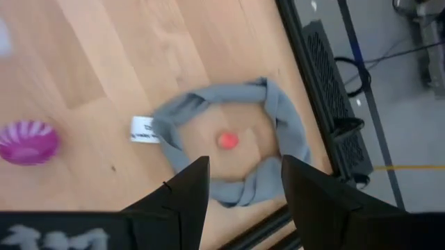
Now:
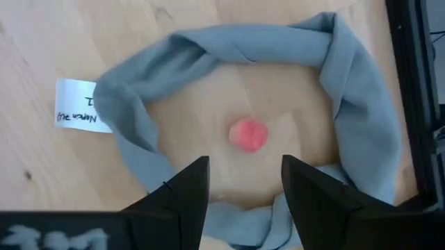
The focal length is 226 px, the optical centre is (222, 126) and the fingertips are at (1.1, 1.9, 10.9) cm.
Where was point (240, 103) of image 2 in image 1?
[223, 124]
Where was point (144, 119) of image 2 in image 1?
[176, 134]
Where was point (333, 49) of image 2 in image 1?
[267, 94]
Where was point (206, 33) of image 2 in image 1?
[204, 90]
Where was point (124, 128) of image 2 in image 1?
[166, 139]
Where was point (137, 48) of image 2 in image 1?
[168, 97]
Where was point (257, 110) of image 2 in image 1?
[232, 127]
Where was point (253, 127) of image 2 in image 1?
[231, 137]
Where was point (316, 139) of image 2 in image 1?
[266, 141]
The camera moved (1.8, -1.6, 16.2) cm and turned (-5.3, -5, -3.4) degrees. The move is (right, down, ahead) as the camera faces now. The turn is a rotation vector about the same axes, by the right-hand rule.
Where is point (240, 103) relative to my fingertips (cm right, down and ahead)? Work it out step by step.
Same point in image 1: (223, 124)
Lens distortion: small
With the camera's turn undone = (223, 124) rotated by (5.3, 5, 3.4) degrees = (244, 104)
Parallax in x = 244 - 240 = 4 px, too small to triangulate
Depth ≈ 19.4 cm
Right of the camera = (x - centre x) · depth / focal length = (240 - 222) · 19.4 / 226 = 1.5 cm
Down from the camera = (y - centre y) · depth / focal length = (103 - 126) · 19.4 / 226 = -2.0 cm
Offset = (right, down, depth) - fingertips = (1.5, -2.0, 19.4) - (1.1, 1.9, 10.9) = (0.4, -3.9, 8.5) cm
If I closed now, would that point be between the fingertips? no
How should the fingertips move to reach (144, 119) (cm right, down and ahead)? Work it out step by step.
Same point in image 1: (176, 134)
Lens distortion: small
With the camera's turn undone = (176, 134) rotated by (5.3, 5, 3.4) degrees = (196, 111)
Parallax in x = 196 - 144 = 52 px
Pixels from centre = 196 - 222 = -26 px
Depth = (focal length · move right - pixels from centre · move ahead) / parallax = (226 · 1.8 - (-26) · 16.2) / 52 = (406.8 - (-421.2)) / 52 = 828 / 52 = 15.9 cm
Right of the camera = (x - centre x) · depth / focal length = (144 - 222) · 15.9 / 226 = -5.5 cm
Down from the camera = (y - centre y) · depth / focal length = (119 - 126) · 15.9 / 226 = -0.5 cm
Offset = (right, down, depth) - fingertips = (-5.5, -0.5, 15.9) - (1.1, 1.9, 10.9) = (-6.6, -2.4, 5.0) cm
If I closed now, would that point be between the fingertips? no
